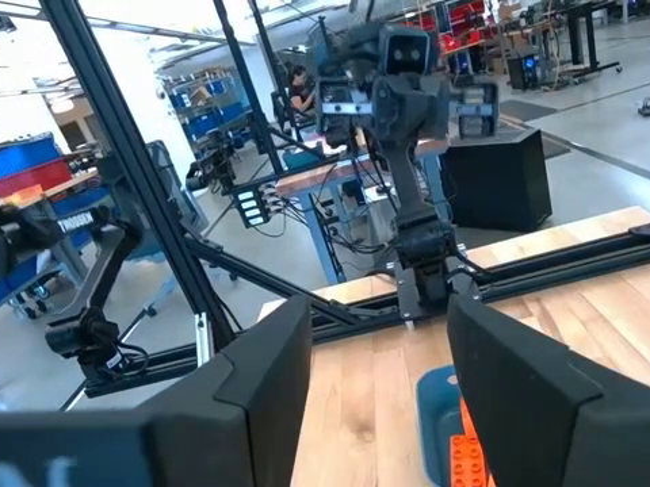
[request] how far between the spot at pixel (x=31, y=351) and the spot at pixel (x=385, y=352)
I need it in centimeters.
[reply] 347.5
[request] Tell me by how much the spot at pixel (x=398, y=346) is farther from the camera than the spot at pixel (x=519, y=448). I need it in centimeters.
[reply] 56.1
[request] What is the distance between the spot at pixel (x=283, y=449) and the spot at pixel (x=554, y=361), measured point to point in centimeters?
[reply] 4.9
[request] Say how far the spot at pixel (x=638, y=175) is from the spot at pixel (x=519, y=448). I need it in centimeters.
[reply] 334.6
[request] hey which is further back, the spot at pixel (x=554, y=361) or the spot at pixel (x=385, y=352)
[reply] spot at pixel (x=385, y=352)
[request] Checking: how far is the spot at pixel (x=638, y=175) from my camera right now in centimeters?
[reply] 270.8
